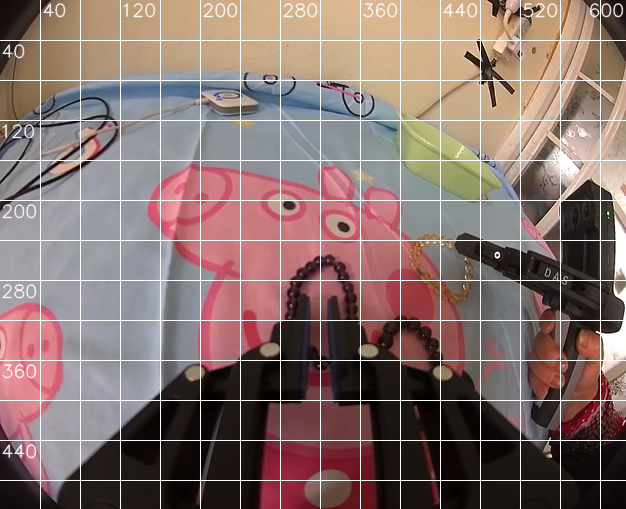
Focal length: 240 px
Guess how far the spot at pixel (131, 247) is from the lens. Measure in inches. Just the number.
4.6
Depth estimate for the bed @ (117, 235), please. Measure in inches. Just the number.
4.6
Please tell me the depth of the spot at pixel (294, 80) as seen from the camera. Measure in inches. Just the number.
12.3
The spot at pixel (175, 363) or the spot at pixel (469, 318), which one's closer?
spot at pixel (175, 363)
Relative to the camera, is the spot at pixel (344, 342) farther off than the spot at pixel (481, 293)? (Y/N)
N
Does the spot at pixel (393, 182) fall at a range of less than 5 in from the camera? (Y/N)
N
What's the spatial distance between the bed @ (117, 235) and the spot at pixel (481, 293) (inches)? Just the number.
11.7
